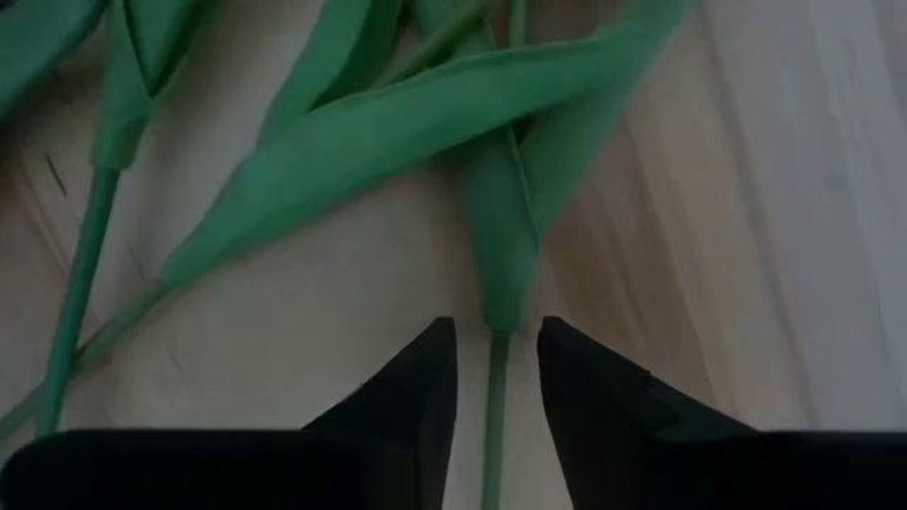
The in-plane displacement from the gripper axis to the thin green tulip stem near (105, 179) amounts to 0.09 meters to the left and 0.04 meters up.
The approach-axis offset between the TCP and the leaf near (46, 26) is 0.01 meters.
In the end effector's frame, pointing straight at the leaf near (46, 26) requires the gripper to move up.
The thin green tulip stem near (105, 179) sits 0.10 meters from the gripper's fingertips.
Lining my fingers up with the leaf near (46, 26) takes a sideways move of 0.10 meters to the left.
